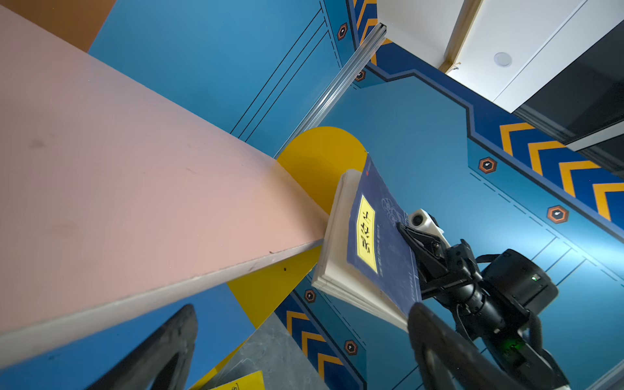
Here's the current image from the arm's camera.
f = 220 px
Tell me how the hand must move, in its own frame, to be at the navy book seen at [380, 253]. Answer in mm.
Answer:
85 mm right / 76 mm down / 122 mm forward
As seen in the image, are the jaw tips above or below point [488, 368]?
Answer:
above
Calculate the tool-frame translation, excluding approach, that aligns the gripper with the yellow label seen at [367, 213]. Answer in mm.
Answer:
78 mm right / 51 mm down
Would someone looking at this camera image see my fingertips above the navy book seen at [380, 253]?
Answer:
no
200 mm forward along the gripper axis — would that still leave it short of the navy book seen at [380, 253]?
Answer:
no
